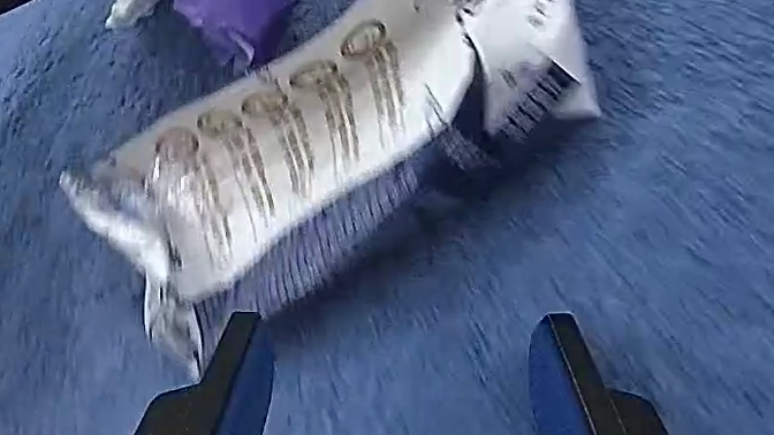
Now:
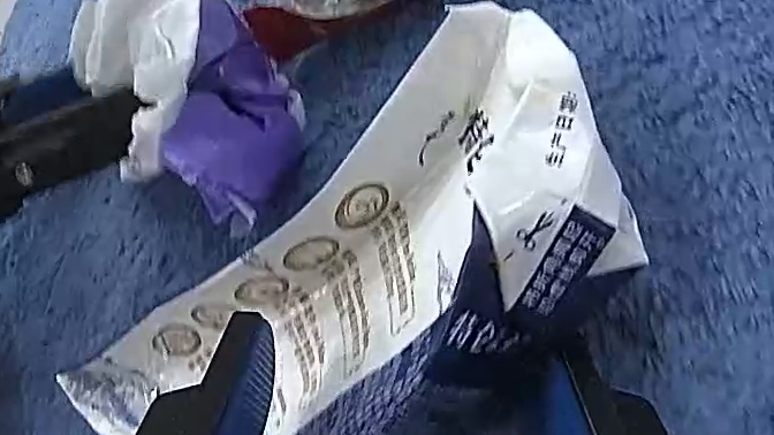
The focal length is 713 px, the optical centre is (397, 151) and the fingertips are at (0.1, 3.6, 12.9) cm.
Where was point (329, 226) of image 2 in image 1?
[334, 53]
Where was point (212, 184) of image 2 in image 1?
[215, 28]
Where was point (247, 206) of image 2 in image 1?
[247, 45]
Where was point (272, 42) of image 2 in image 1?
out of view
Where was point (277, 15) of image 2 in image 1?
out of view
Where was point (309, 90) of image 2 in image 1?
out of view
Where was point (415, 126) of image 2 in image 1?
out of view
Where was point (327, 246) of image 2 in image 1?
[328, 70]
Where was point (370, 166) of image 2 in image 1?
[374, 8]
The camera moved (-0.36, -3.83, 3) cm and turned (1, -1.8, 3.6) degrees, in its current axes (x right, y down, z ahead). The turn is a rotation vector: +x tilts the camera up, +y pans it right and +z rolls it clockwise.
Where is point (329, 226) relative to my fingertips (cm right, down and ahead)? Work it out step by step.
In image 1: (334, 53)
Lens distortion: small
Without the rotation = (334, 53) rotated by (-1, 1.8, -3.6) degrees = (351, 69)
Disparity in y = 69 - 226 = -157 px
Pixels from centre = 69 - 151 = -82 px
Depth = (focal length * move down - pixels from centre * move ahead) / disparity = (713 * (-3.83) - (-82) * 3) / (-157) = (-2730.79 - (-246)) / (-157) = -2484.79 / (-157) = 15.8 cm
Right of the camera = (x - centre x) * depth / focal length = (329 - 397) * 15.8 / 713 = -1.5 cm
Down from the camera = (y - centre y) * depth / focal length = (226 - 151) * 15.8 / 713 = 1.7 cm
Offset = (right, down, depth) - fingertips = (-1.5, 1.7, 15.8) - (0.1, 3.6, 12.9) = (-1.6, -1.9, 2.9) cm
Would the fingertips close on that exact spot? no
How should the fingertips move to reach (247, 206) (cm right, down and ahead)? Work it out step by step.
In image 1: (247, 45)
Lens distortion: small
Without the rotation = (247, 45) rotated by (-1, 1.8, -3.6) degrees = (265, 67)
Disparity in y = 67 - 206 = -139 px
Pixels from centre = 67 - 151 = -84 px
Depth = (focal length * move down - pixels from centre * move ahead) / disparity = (713 * (-3.83) - (-84) * 3) / (-139) = (-2730.79 - (-252)) / (-139) = -2478.79 / (-139) = 17.8 cm
Right of the camera = (x - centre x) * depth / focal length = (247 - 397) * 17.8 / 713 = -3.7 cm
Down from the camera = (y - centre y) * depth / focal length = (206 - 151) * 17.8 / 713 = 1.4 cm
Offset = (right, down, depth) - fingertips = (-3.7, 1.4, 17.8) - (0.1, 3.6, 12.9) = (-3.8, -2.2, 4.9) cm
Would the fingertips close on that exact spot? no
